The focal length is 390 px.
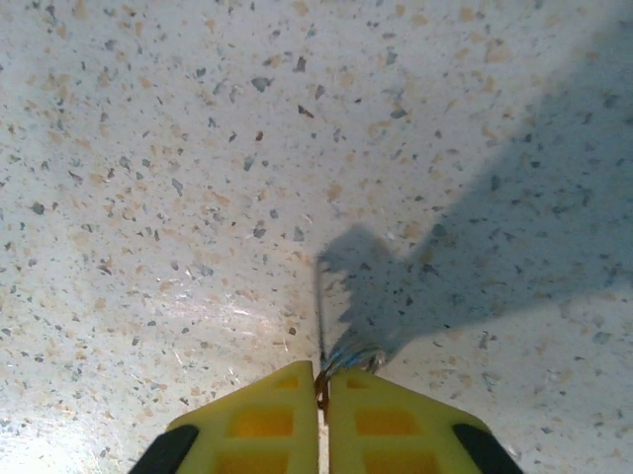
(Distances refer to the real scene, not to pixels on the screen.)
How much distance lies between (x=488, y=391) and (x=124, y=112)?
114 mm

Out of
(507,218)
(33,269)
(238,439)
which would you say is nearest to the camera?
(238,439)

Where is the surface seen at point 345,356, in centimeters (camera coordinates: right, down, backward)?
(0.7, 3.0, -9.9)

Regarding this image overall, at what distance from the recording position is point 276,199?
94 mm

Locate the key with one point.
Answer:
[322,383]

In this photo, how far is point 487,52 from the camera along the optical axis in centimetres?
8.0

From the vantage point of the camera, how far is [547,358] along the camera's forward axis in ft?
0.30

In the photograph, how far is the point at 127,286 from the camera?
0.347 feet

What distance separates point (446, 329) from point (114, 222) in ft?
0.29

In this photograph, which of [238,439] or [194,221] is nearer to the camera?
[238,439]

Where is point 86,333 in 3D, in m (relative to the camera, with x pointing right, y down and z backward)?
(-0.067, 0.027, -0.111)

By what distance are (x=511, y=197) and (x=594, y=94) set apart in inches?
1.01

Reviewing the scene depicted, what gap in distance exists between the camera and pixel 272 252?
0.10 m

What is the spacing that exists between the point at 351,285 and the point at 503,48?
61 millimetres

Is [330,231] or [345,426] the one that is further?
[330,231]

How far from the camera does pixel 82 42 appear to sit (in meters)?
0.09

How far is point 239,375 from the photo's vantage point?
4.20 inches

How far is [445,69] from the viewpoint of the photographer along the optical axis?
0.08 metres
